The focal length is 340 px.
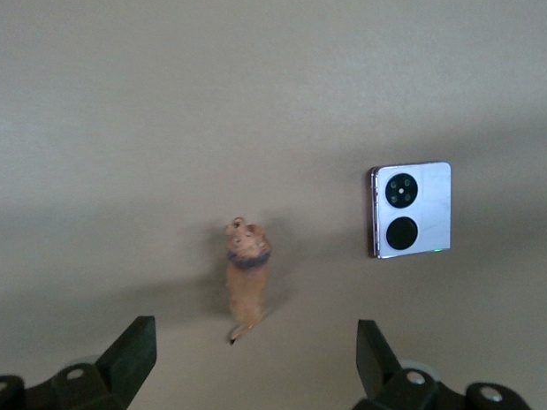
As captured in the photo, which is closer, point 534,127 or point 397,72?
point 397,72

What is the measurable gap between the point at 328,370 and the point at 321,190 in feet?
0.603

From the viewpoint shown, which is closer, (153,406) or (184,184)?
(184,184)

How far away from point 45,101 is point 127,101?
2.40 inches

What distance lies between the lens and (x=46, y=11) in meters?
0.260

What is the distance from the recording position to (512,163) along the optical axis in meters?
0.337

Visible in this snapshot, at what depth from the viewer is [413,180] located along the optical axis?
0.307m

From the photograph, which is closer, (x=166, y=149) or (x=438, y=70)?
(x=166, y=149)

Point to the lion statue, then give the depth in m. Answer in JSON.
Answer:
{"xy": [245, 277], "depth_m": 0.260}

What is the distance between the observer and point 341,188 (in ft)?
1.033

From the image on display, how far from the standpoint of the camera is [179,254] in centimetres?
30.2

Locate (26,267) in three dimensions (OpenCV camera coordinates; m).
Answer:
(-0.205, 0.052, 0.285)

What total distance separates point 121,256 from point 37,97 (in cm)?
14.1

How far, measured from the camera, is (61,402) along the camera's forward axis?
92 millimetres

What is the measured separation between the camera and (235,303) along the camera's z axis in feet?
0.899

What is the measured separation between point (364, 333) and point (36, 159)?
0.913ft

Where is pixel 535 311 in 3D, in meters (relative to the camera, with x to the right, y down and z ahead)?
(0.290, 0.118, 0.369)

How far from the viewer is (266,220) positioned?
1.013 ft
